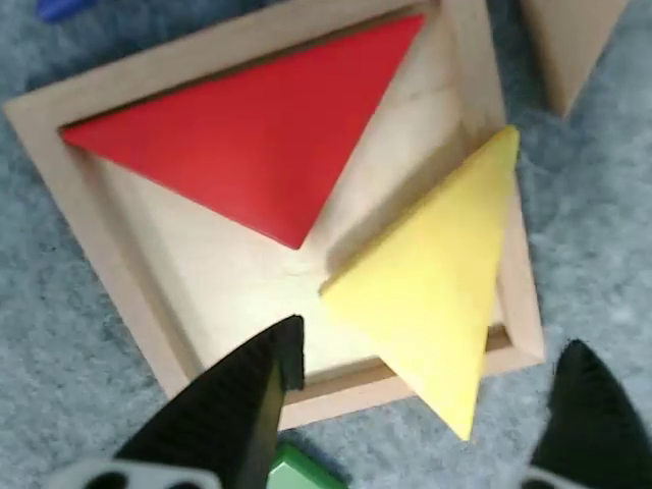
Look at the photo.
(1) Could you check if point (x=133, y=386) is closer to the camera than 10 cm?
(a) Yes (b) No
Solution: (b) No
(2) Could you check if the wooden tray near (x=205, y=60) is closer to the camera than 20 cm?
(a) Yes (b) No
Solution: (a) Yes
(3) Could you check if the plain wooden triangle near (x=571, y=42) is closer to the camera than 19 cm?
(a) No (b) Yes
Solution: (b) Yes
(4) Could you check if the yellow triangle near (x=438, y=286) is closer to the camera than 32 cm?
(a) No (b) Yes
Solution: (b) Yes
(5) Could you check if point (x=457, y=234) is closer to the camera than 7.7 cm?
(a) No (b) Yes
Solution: (a) No
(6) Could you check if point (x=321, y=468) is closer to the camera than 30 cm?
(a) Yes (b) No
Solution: (a) Yes
